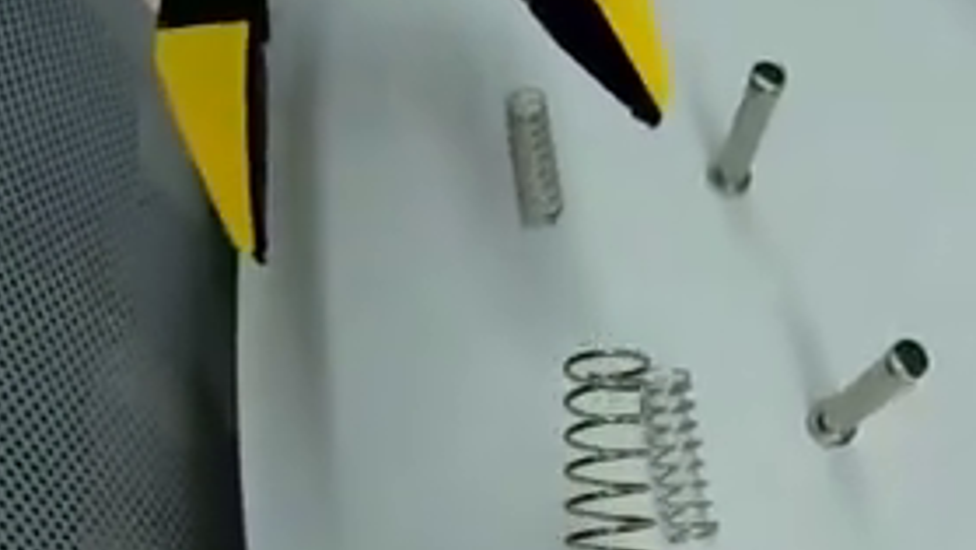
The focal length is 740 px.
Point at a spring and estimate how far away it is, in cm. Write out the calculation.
Pixel: (669, 397)
Edges: (660, 369), (689, 542)
Span in the image = sqrt((689 - 660)^2 + (542 - 369)^2) = 175 px
Real span ≈ 5.6 cm
Distance = focal length * real span / span in the image = 740 * 5.6 / 175 = 23.7 cm
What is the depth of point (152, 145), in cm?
24.4
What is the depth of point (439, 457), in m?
0.217
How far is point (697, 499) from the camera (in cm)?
21.6
